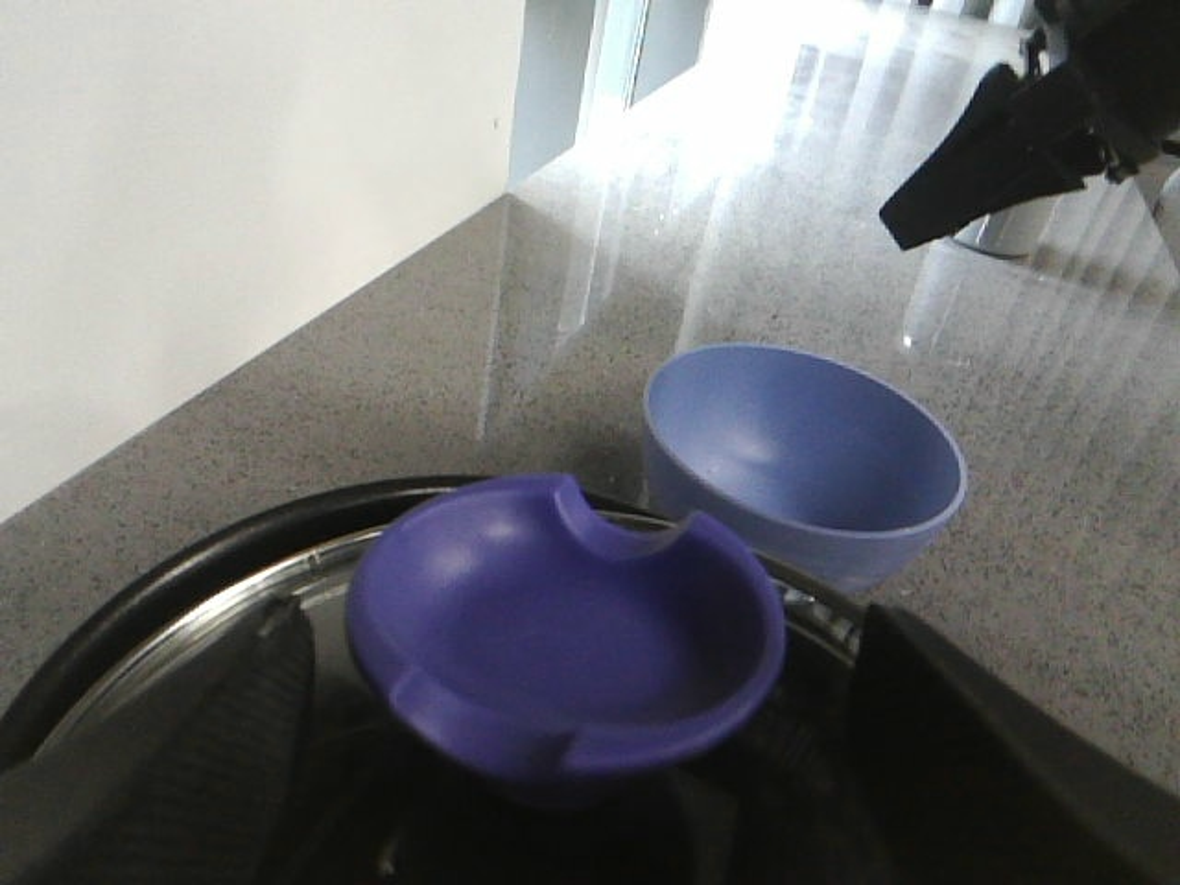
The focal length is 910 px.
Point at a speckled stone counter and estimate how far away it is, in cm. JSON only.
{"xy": [386, 351], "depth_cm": 53.0}
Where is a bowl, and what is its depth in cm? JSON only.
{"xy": [814, 452], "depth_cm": 48.9}
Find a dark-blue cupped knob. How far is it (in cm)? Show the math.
Location: (554, 625)
Endpoints: (354, 578), (766, 695)
Span in pixels = √((766 − 354)² + (695 − 578)²) = 428 px
True span ≈ 6.0 cm
Depth = focal length × true span / span in pixels = 910 × 6.0 / 428 = 12.8 cm
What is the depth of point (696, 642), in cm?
13.2
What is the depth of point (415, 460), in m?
0.45
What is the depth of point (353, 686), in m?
0.17
